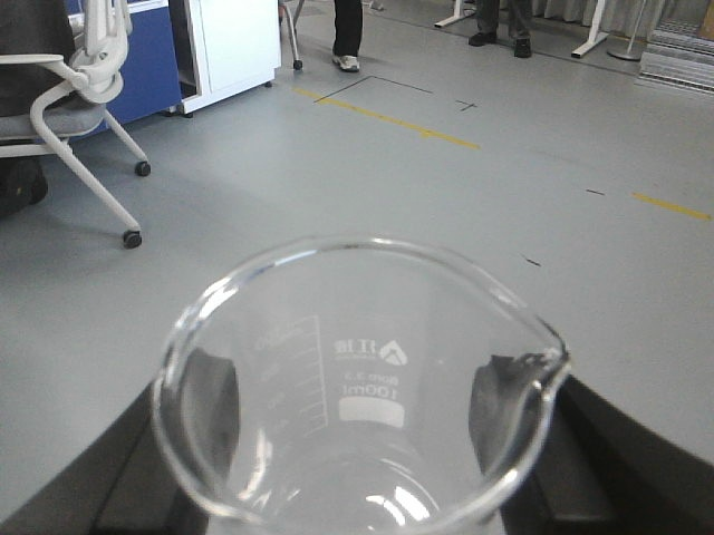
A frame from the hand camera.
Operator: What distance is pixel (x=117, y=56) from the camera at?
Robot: about 1.64 meters
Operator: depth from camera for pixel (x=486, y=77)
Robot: about 3.37 meters
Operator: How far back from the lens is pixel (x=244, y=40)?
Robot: about 2.79 meters
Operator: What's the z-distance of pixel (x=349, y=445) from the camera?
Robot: about 0.13 meters
